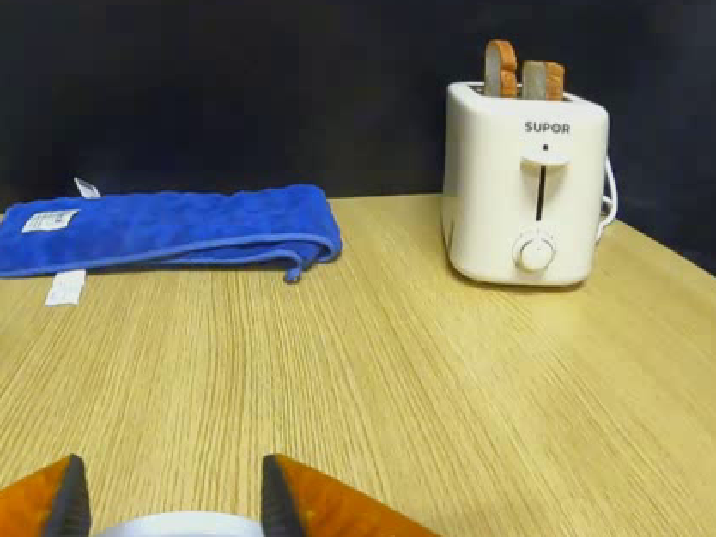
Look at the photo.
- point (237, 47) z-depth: 65.0 cm
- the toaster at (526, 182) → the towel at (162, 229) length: 37.4 cm
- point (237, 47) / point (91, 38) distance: 19.3 cm
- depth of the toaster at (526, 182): 48.6 cm
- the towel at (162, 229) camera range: 56.5 cm
